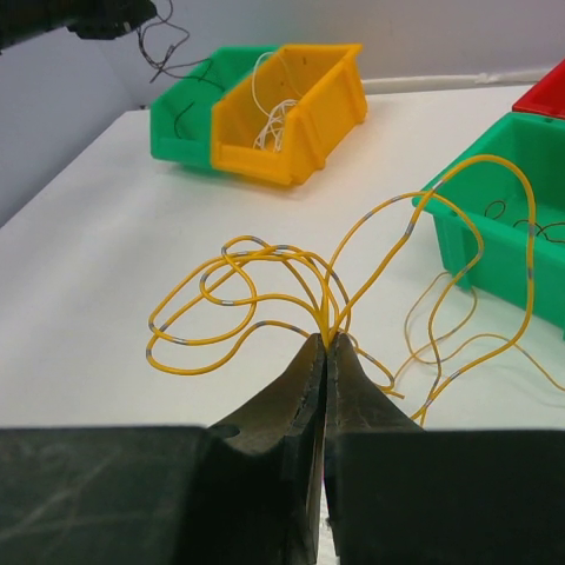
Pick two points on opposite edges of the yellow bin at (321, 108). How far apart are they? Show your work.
Real size ≈ 17.5 cm
Edge pixels: (212, 114), (365, 114)
Size in pixels = 365 - 212 = 153 px
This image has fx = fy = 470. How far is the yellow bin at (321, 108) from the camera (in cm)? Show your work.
Distance = focal length × real size / size in pixels = 470 × 17.5 / 153 = 53.8 cm
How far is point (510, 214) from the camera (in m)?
0.381
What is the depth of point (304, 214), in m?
0.475
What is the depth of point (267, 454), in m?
0.042
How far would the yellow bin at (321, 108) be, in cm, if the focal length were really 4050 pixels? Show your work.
Distance = focal length × real size / size in pixels = 4050 × 17.5 / 153 = 463.2 cm
